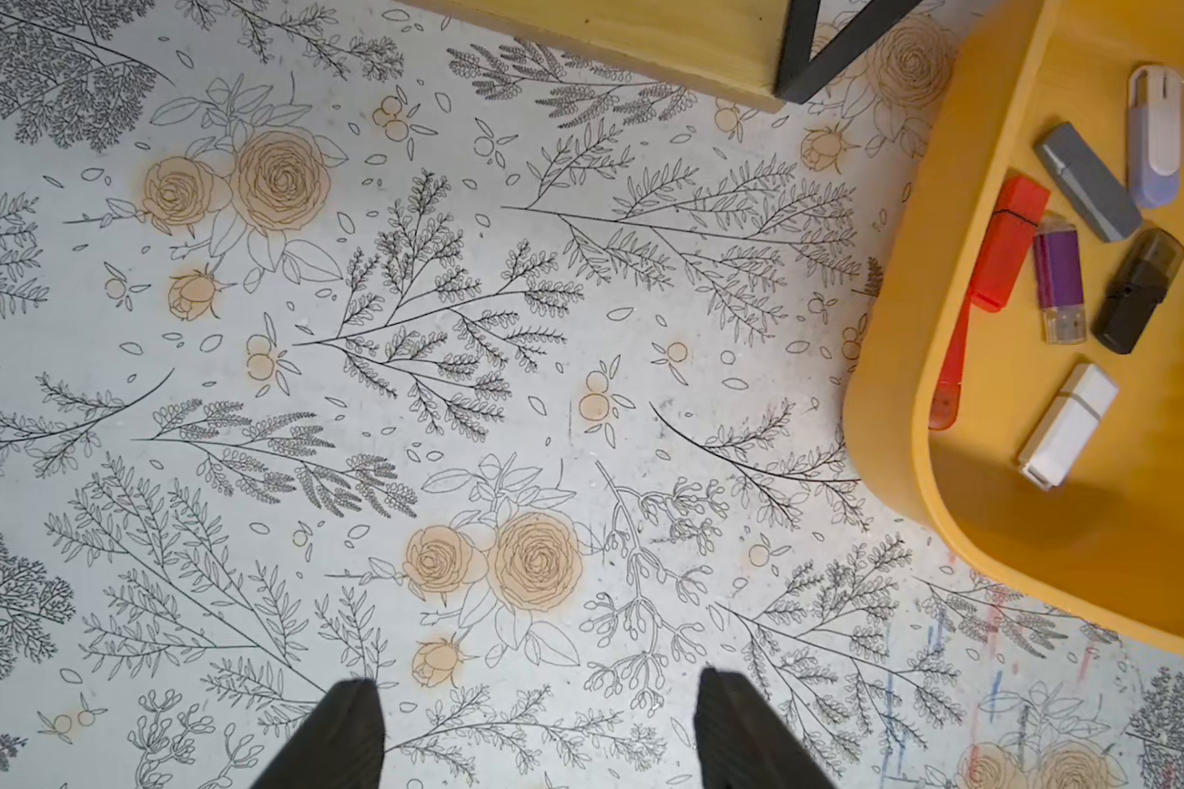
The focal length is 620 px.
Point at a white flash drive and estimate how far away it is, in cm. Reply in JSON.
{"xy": [1056, 446], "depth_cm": 26.6}
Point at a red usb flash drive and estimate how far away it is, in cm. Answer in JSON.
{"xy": [1019, 207], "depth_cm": 26.4}
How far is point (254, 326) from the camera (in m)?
0.247
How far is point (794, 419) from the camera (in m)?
0.264
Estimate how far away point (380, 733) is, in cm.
9.9
